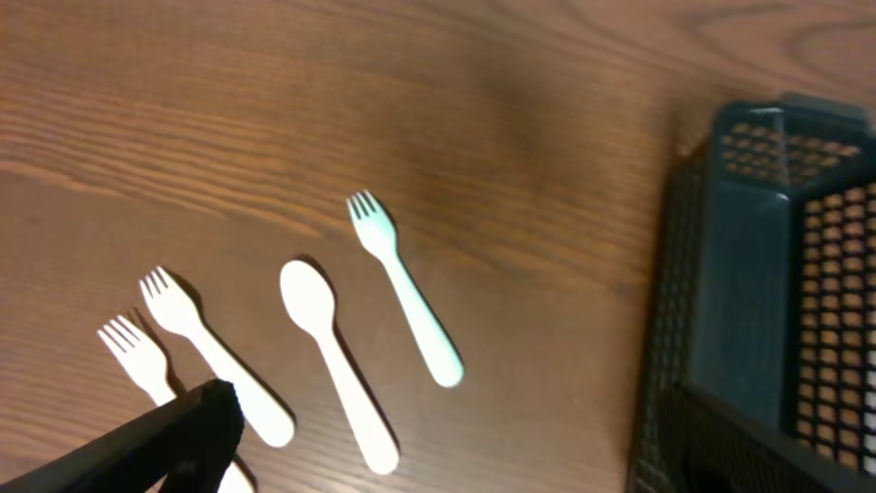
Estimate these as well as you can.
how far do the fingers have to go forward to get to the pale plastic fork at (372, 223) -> around 24 centimetres
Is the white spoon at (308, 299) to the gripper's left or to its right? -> left
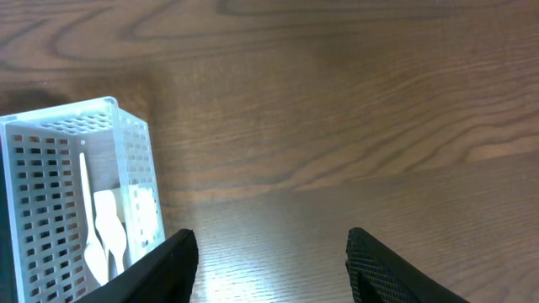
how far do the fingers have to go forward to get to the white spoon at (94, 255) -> around 18 centimetres
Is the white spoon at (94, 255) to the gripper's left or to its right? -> left
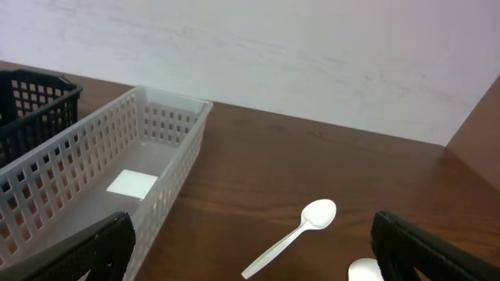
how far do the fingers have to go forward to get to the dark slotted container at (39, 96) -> around 28 centimetres
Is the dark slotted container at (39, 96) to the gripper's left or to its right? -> left
